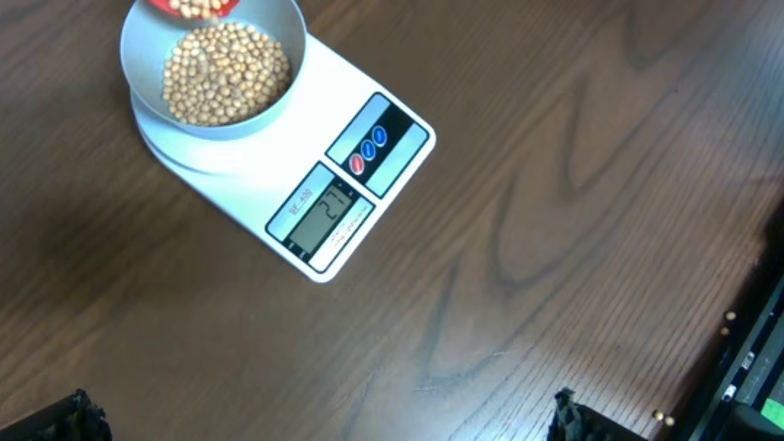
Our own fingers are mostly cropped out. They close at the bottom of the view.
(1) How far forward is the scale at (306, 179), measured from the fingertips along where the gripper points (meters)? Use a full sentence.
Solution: Projected onto the approach axis, the distance from the fingertips to the scale at (306, 179) comes to 0.274 m.
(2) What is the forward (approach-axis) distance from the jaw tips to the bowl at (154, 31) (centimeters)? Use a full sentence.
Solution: Counting only the direction the gripper points, the bowl at (154, 31) is ahead of the jaw tips by 28.8 cm.
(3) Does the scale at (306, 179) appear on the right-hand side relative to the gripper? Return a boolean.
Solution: False
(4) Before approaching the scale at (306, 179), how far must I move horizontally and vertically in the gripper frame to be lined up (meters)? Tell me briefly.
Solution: It's 0.018 m to the left and 0.029 m down.
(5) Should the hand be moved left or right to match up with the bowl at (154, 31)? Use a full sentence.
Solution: In the photo, the bowl at (154, 31) is found to the left of the gripper.
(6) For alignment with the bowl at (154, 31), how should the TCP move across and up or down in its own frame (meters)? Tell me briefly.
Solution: Move 0.121 m to the left and 0.072 m up.
